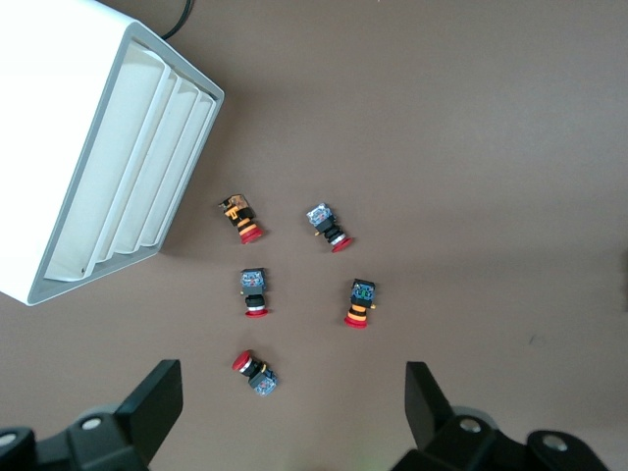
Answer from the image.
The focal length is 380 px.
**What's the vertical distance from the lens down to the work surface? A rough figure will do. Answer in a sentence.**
The camera is at 62 cm.

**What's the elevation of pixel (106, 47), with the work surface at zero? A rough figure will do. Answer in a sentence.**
It's 28 cm up.

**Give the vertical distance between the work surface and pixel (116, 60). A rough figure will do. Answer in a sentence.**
It's 28 cm up.

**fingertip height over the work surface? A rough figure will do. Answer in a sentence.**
The drop is 47 cm.

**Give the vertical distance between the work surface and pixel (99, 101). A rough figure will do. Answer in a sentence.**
It's 28 cm up.

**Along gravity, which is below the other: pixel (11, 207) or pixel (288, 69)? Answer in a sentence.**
It's pixel (288, 69).

